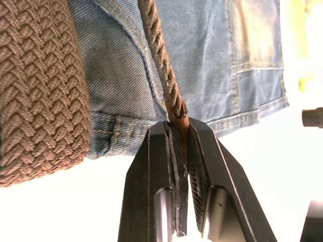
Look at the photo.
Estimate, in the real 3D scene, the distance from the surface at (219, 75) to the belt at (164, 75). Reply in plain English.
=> 13.7 centimeters
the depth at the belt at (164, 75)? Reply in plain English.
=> Estimated at 8.2 centimeters.
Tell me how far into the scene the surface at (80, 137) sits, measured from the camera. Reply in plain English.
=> Somewhere near 9.2 centimeters.
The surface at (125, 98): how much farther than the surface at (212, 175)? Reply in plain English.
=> Just about 5.6 centimeters.
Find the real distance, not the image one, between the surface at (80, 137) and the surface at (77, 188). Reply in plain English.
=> I get 3.3 centimeters.
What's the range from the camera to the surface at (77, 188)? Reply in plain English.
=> About 10.6 centimeters from the camera.
